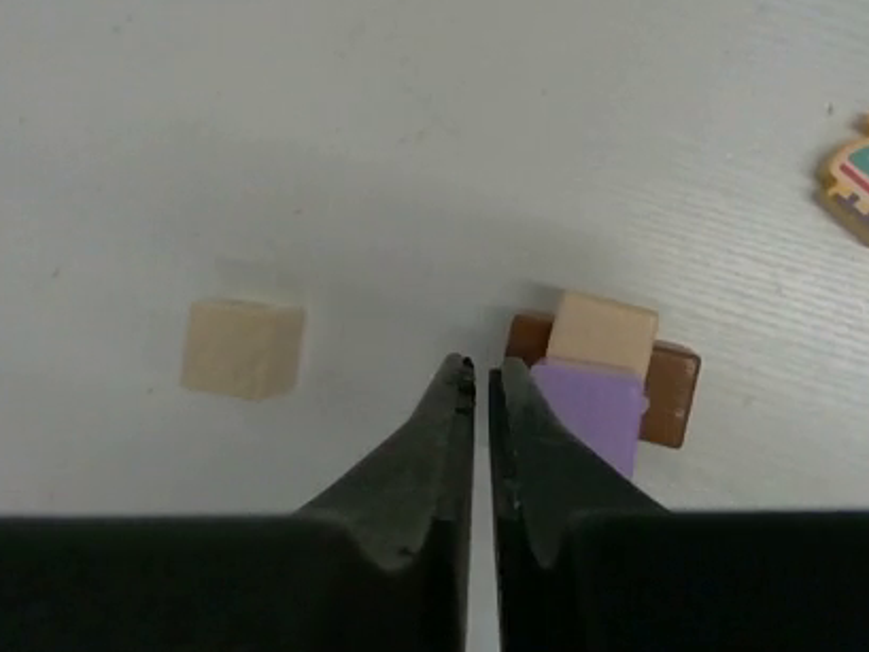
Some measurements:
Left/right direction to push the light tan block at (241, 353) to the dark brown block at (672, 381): right.
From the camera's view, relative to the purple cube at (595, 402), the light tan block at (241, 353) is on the left.
